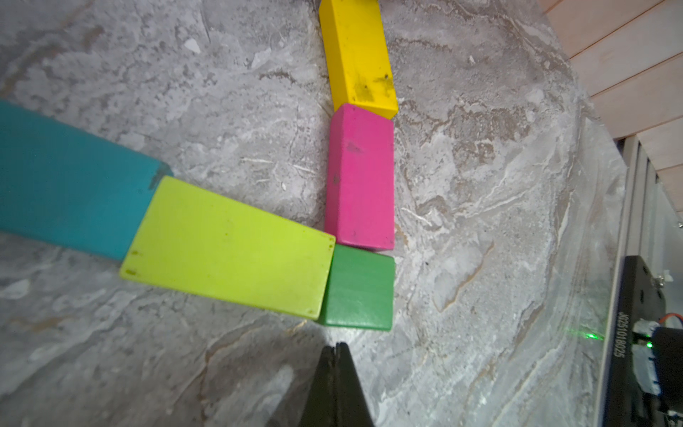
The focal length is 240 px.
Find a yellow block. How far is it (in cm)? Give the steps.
Pixel: (356, 52)
Opposite edges: (327, 64), (388, 54)
Apparent size = sqrt((388 - 327)**2 + (64 - 54)**2) = 62 px
Actual size ~ 3.2 cm
Distance from the camera = focal length * actual size / apparent size = 240 * 3.2 / 62 = 12.4 cm
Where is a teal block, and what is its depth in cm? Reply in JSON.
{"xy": [67, 180], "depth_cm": 6.1}
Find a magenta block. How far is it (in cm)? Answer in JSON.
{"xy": [360, 177], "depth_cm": 10.3}
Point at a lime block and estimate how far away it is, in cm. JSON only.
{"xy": [228, 247], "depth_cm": 7.5}
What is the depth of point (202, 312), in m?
0.082
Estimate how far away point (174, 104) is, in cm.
8.9
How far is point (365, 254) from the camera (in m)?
0.097
